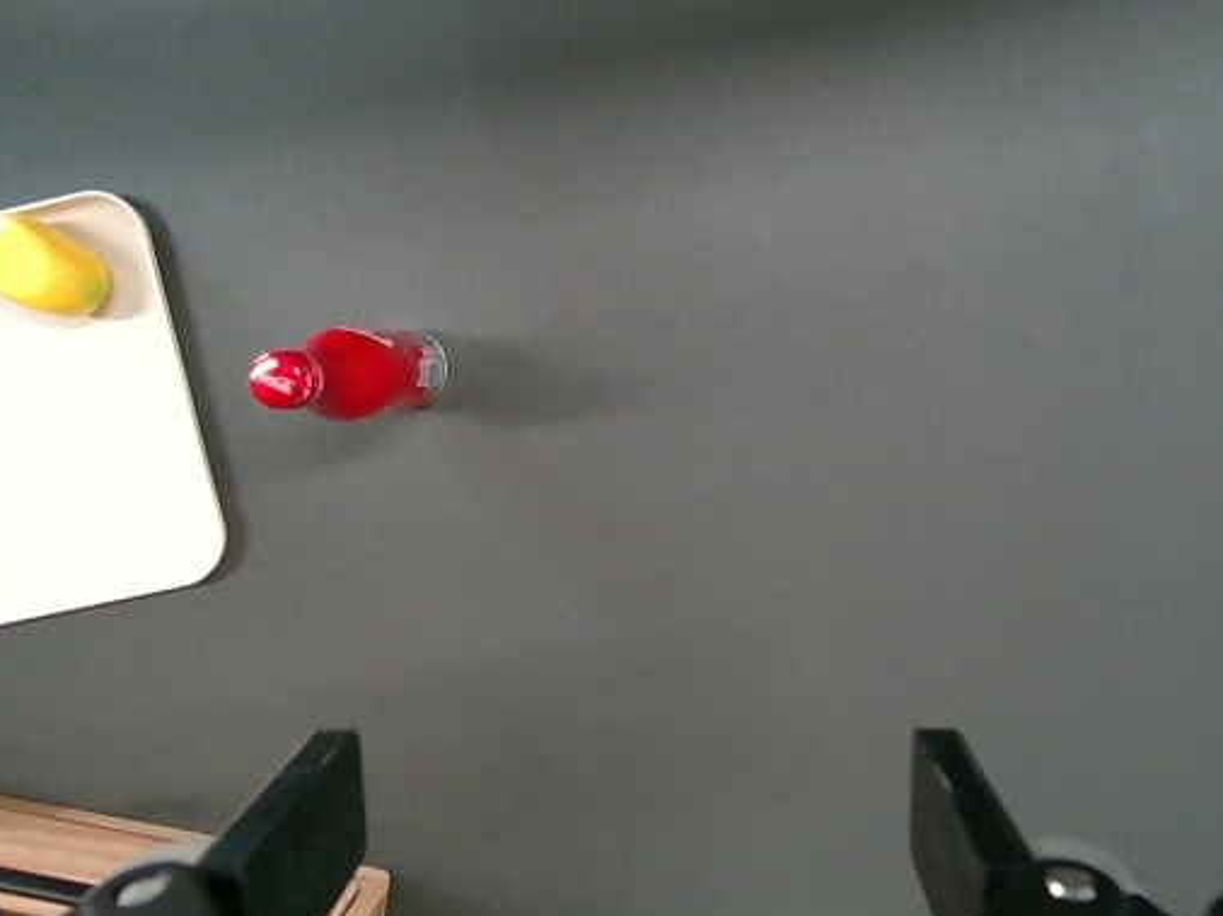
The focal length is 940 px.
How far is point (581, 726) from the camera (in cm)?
63.8
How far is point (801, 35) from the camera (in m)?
0.594
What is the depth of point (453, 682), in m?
0.637
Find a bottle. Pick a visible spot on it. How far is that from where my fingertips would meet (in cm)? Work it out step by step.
Where the fingertips would meet: pixel (627, 746), depth ≈ 15.5 cm
Bottle: pixel (344, 375), depth ≈ 48.0 cm
Forward = object depth - fingertip depth = 48.0 - 15.5 = 32.5 cm
Right of the fingertips ≈ -16.7 cm
Down from the fingertips ≈ -7.9 cm
Straight-line distance = sqrt(forward^2 + right^2 + down^2) = sqrt(32.5^2 + (-16.7)^2 + (-7.9)^2) = 37.4 cm
